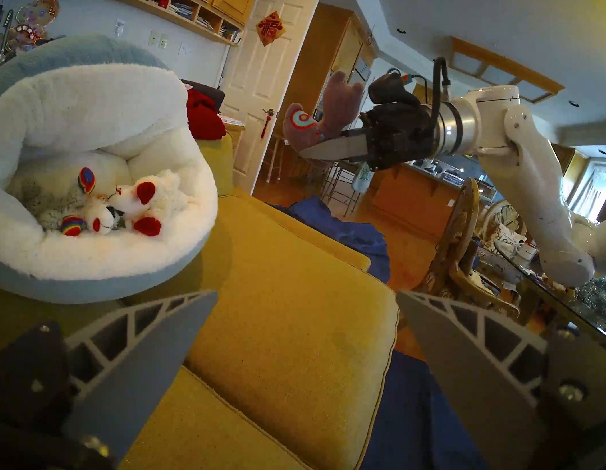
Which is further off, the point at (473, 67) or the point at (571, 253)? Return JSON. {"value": "point at (473, 67)"}
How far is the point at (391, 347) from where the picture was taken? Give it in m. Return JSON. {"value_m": 0.64}
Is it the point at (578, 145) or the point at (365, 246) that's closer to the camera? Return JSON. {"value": "point at (365, 246)"}
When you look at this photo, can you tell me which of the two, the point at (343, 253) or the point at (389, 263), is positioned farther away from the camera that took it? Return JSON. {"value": "point at (389, 263)"}
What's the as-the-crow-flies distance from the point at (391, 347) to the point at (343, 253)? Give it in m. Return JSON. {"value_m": 0.41}
